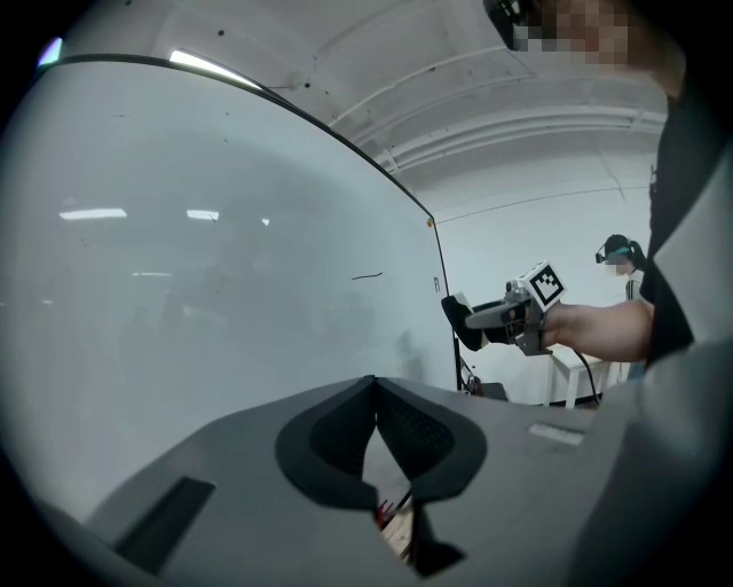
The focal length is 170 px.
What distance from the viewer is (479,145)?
4.085ft

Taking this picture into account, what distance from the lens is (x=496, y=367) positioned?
1451mm

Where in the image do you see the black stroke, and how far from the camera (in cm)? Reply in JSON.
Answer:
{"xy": [368, 276], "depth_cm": 31.3}

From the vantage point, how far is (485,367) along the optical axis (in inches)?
59.59

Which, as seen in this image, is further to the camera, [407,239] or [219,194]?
[407,239]

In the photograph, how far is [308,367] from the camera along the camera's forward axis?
19.2 centimetres

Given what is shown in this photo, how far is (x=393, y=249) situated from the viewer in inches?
16.00

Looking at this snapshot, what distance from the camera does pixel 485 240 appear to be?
158.5 cm

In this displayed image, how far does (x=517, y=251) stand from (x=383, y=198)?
1764 mm

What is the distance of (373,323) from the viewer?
30.3cm

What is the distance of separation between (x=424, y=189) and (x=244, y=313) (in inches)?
93.54

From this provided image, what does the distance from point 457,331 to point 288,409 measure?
0.995ft

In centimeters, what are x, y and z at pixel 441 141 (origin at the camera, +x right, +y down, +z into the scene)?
(71.4, -148.7, 131.6)

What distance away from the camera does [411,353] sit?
15.63 inches

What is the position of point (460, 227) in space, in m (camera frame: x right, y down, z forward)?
(1.016, -0.713, 1.723)

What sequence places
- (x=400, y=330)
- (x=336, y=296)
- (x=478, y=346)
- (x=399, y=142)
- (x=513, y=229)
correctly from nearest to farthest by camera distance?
(x=336, y=296) < (x=478, y=346) < (x=400, y=330) < (x=513, y=229) < (x=399, y=142)

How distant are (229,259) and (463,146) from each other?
2147 millimetres

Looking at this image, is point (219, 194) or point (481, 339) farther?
point (481, 339)
